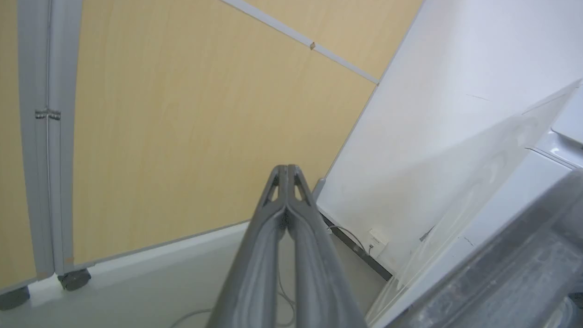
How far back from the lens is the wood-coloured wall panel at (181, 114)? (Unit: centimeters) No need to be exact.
approx. 51 cm

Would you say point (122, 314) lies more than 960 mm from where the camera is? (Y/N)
N

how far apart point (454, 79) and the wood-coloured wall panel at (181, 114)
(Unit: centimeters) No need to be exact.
approx. 96 cm

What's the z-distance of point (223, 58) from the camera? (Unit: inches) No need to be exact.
approx. 19 in

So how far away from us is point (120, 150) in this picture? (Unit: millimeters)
approx. 465 mm

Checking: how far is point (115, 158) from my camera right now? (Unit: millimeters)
approx. 469 mm

